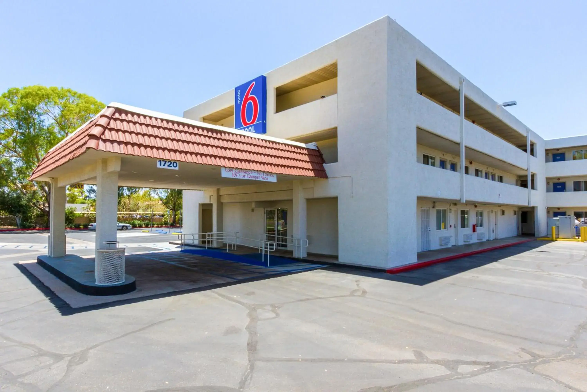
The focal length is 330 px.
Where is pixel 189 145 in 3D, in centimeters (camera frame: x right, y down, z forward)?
(-295, -143, 925)

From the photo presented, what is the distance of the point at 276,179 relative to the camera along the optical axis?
12.3 meters

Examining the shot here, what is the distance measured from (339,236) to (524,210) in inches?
1147

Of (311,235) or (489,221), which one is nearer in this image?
(311,235)

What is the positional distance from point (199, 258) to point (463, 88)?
15579 millimetres

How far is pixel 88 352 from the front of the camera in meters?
4.84

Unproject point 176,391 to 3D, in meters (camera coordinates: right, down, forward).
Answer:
(-1.34, 2.25, 3.75)

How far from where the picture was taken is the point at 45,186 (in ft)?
122

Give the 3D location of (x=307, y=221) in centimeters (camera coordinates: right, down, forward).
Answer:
(69, 129, 1644)

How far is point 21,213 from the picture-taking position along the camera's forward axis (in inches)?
1505

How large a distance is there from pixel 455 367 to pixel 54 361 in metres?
5.54

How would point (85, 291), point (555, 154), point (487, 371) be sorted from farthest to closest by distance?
point (555, 154) > point (85, 291) > point (487, 371)

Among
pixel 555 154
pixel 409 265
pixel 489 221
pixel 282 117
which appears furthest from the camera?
pixel 555 154

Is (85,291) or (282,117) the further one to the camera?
(282,117)

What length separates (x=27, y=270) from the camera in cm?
1220

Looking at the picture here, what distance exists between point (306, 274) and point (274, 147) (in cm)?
474

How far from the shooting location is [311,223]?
16312mm

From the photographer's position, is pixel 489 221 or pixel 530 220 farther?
pixel 530 220

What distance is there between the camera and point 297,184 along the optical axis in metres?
14.6

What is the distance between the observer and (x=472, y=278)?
1079 cm

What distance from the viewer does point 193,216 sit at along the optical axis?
72.3 ft

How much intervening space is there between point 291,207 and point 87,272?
9.53m

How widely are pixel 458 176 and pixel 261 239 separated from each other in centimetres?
1083
